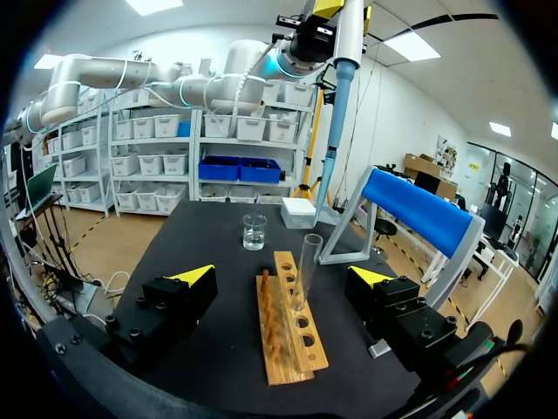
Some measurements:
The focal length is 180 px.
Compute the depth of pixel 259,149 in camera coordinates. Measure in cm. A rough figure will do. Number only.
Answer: 231
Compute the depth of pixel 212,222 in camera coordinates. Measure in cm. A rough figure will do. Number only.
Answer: 59
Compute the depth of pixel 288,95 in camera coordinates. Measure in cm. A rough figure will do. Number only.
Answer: 163
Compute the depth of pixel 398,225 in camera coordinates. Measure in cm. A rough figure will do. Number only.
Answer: 217
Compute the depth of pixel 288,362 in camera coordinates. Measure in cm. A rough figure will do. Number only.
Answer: 20
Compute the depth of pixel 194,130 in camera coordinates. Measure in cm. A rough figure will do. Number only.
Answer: 157
